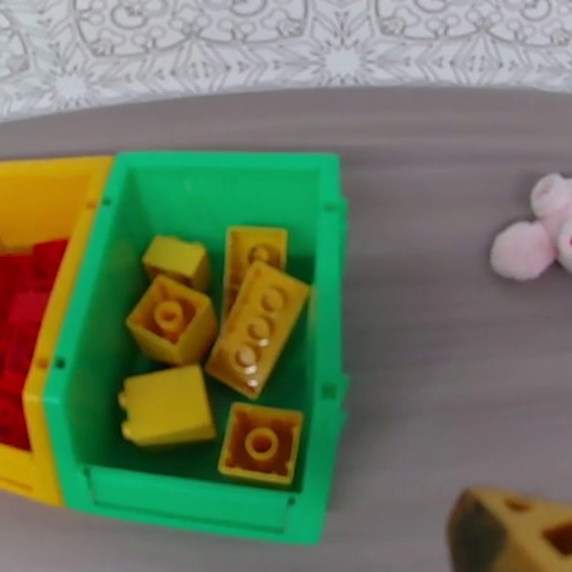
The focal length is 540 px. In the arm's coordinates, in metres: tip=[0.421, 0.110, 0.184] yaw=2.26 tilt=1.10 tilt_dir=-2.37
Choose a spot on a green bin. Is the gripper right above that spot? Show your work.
Green bin: at (158, 194)
Spot straight below the gripper: (288, 568)
Error right in the image: about -0.056 m
Error up in the image: about 0.190 m
Image right, in the arm's axes = (cos(yaw), sin(yaw)) = (cos(2.26), sin(2.26)) = (-0.636, 0.772)
Image up, in the arm's axes = (-sin(yaw), cos(yaw)) = (-0.772, -0.636)
Move = error right * image right + error up * image up = -0.056 * (-0.636, 0.772) + 0.190 * (-0.772, -0.636) = (-0.111, -0.164) m
Goal = tip + move = (0.421, 0.110) + (-0.111, -0.164) = (0.310, -0.054) m
Length of the move = sqrt((-0.111)^2 + (-0.164)^2) = 0.198 m
Lined up (within 0.02 m)? 0.198 >= 0.02, so no
